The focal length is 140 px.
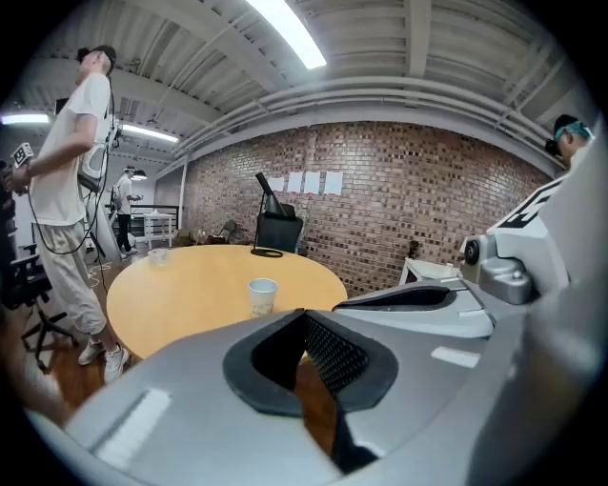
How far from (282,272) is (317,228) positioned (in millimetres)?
1314

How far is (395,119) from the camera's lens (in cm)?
134.7

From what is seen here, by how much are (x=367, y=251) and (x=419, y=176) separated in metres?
1.123

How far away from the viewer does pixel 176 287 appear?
390 millimetres

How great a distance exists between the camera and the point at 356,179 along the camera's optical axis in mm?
1662

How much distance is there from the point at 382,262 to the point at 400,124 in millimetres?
1832

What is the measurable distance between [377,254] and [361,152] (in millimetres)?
1317

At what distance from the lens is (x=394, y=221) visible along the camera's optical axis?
1.531m

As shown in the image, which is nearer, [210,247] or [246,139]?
[210,247]

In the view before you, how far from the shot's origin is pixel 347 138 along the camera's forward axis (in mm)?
1643

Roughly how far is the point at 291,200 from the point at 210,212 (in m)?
2.337

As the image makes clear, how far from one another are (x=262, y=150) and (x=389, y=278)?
2.854m

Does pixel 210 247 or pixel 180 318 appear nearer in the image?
pixel 180 318

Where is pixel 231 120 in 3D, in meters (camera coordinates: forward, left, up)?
(2.046, 1.380, 2.315)

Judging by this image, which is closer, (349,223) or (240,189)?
(349,223)

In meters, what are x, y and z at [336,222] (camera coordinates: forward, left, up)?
(1.819, -0.425, 0.266)

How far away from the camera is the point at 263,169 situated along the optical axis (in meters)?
2.276

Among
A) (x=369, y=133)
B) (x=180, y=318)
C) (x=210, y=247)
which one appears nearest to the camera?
(x=180, y=318)

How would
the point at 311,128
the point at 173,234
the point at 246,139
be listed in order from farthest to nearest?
the point at 173,234
the point at 246,139
the point at 311,128

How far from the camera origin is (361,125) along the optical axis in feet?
5.058

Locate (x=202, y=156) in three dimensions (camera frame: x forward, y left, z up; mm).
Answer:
(3217, 2886, 2449)

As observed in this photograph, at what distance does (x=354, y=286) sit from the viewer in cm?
179.8

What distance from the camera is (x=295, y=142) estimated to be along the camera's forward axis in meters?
1.968
